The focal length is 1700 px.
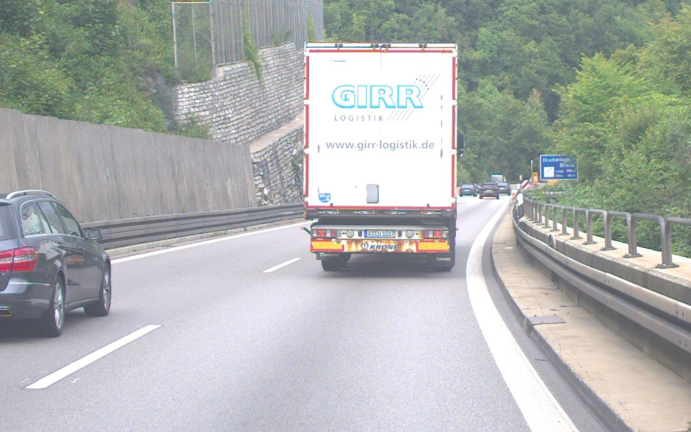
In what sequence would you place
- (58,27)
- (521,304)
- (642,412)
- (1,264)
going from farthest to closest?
1. (58,27)
2. (521,304)
3. (1,264)
4. (642,412)

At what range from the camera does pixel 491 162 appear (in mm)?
27302

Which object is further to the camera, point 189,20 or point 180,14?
point 180,14

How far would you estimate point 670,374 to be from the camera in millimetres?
12569

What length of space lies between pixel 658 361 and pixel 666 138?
51.7 metres

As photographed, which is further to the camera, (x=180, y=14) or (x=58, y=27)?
(x=180, y=14)

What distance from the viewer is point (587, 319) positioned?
17985 millimetres

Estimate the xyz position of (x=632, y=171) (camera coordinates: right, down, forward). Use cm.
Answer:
(1088, -168, 6413)

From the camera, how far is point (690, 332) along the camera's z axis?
37.3ft

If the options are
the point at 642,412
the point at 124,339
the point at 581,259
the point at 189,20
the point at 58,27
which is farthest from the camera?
the point at 189,20

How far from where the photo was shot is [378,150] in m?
27.4

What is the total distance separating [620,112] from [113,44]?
2659cm

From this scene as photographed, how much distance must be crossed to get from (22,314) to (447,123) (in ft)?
42.6

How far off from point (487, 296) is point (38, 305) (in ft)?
32.0

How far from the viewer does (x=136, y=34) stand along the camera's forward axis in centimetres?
5831

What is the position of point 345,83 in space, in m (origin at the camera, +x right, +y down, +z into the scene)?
(-0.01, -2.12, 27.39)

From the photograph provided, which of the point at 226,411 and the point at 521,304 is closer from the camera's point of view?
the point at 226,411

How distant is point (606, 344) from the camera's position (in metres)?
15.3

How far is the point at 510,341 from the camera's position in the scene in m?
17.1

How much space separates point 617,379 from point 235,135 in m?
54.2

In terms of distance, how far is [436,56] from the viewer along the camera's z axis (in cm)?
2728

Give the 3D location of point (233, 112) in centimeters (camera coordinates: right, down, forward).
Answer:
(-436, -402, 6617)

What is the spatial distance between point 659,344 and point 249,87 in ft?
186
